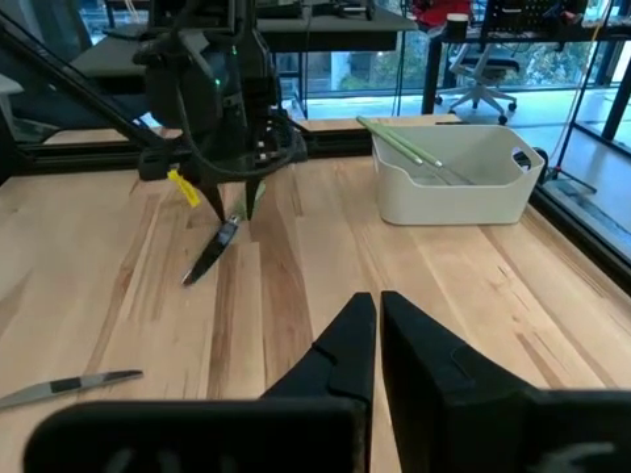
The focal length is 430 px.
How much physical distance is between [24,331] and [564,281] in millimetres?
520

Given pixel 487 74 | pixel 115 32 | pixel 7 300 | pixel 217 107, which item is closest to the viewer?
pixel 217 107

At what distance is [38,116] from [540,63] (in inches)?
141.27

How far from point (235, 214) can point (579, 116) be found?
3736mm

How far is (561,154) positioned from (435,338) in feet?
9.888

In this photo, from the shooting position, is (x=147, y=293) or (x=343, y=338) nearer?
(x=343, y=338)

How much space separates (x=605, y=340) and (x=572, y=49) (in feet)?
12.925

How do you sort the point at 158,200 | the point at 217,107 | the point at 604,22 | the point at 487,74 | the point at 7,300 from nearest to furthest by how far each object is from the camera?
the point at 217,107 → the point at 7,300 → the point at 158,200 → the point at 604,22 → the point at 487,74

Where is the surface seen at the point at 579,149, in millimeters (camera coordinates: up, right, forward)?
(621, 1873, 2920)

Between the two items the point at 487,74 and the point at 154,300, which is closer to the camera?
the point at 154,300

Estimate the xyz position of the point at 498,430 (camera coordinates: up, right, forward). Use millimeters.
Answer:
(-20, 19, 42)

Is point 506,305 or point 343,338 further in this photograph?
point 506,305

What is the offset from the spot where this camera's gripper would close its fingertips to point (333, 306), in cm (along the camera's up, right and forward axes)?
(-4.9, 0.1, 29.9)

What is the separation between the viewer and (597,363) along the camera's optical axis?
1.125 ft

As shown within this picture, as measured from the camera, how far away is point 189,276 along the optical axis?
0.445m

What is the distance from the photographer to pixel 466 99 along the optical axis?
3.462 m

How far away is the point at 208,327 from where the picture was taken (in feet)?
1.269

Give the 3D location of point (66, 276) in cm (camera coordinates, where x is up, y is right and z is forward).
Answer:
(-4.1, -25.7, 44.9)

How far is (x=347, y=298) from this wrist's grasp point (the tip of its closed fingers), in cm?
31.2

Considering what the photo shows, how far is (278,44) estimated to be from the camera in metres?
0.934

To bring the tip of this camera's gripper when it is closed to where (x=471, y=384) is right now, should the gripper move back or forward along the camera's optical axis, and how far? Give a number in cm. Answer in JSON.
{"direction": "back", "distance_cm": 4.9}

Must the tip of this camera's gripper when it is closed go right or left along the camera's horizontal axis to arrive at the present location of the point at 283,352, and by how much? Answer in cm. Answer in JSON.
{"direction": "left", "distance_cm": 4.3}

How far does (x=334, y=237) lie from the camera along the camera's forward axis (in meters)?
0.505

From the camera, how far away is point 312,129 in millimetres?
792

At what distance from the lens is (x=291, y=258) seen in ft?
1.548

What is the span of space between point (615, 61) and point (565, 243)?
12.978 feet

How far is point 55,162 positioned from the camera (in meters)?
0.650
